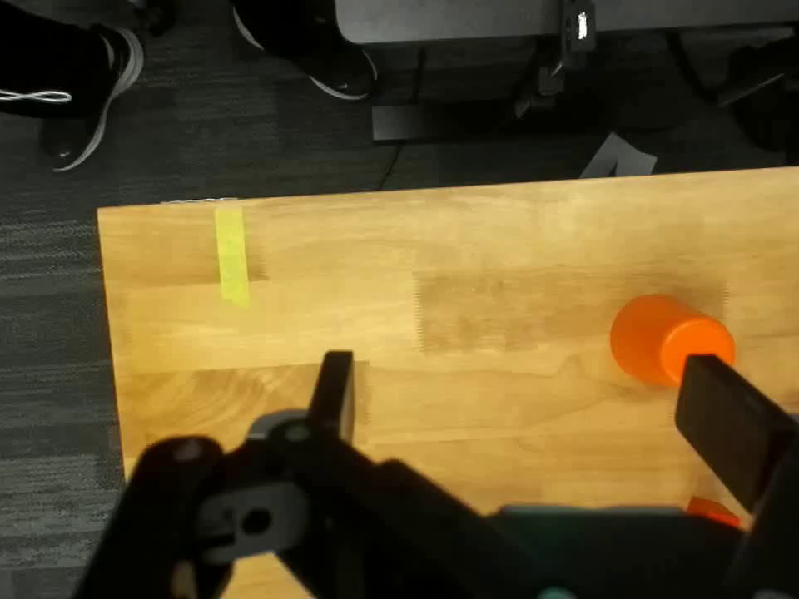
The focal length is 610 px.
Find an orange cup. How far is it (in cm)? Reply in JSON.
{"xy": [662, 331], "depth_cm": 47.1}
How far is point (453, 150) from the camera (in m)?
1.287
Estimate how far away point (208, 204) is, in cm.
54.1
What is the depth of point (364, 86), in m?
1.219
